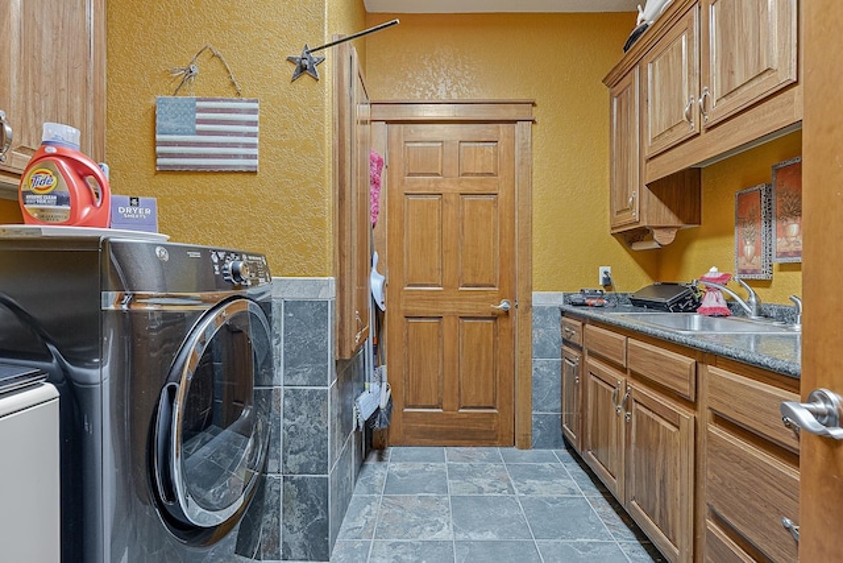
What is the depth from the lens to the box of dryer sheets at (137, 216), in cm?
138.4
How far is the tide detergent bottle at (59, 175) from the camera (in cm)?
110.8
